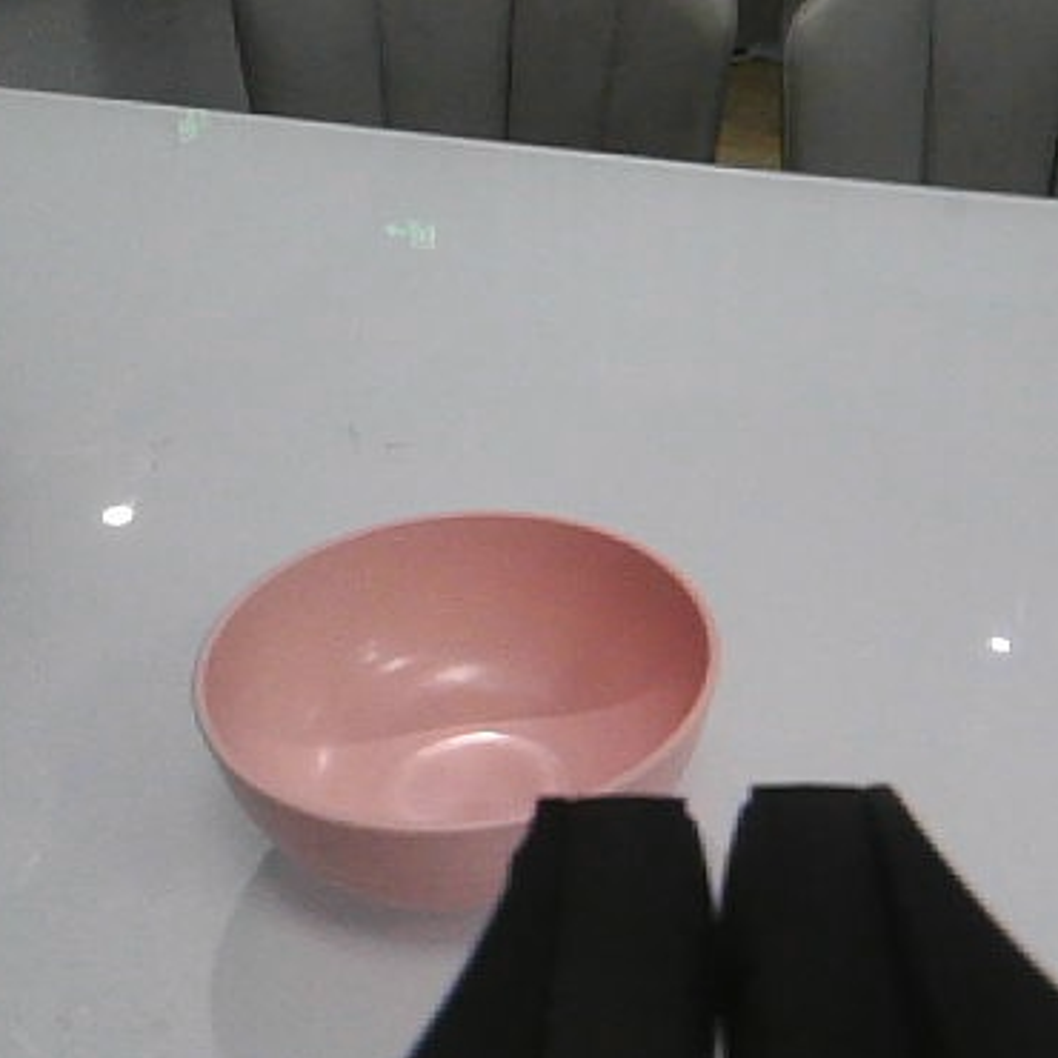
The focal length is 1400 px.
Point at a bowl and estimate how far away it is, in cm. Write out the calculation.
Location: (427, 676)
Opposite edges: (251, 816), (664, 563)
Span in pixels = sqrt((664 - 251)^2 + (816 - 563)^2) = 484 px
Actual span ≈ 13.3 cm
Distance = focal length * actual span / span in pixels = 1400 * 13.3 / 484 = 38.5 cm
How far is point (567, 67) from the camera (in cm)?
133.4
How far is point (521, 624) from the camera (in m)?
0.412
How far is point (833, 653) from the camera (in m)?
0.466
